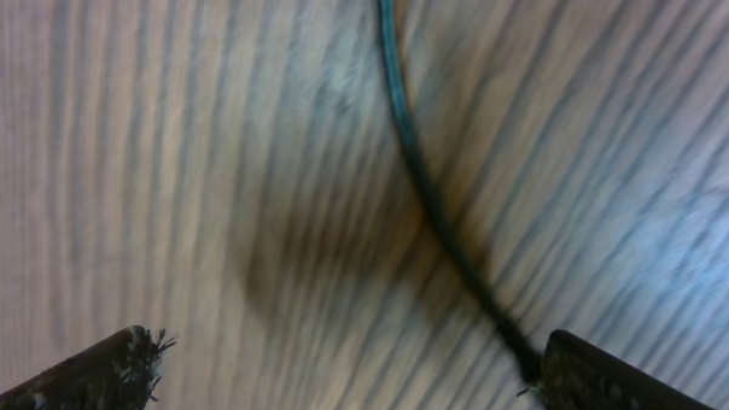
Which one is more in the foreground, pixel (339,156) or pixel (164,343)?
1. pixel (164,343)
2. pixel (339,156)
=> 2. pixel (339,156)
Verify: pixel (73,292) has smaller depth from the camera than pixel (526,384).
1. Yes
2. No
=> 2. No
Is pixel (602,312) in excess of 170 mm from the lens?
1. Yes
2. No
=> 2. No
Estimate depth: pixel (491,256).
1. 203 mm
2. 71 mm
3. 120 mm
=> 3. 120 mm
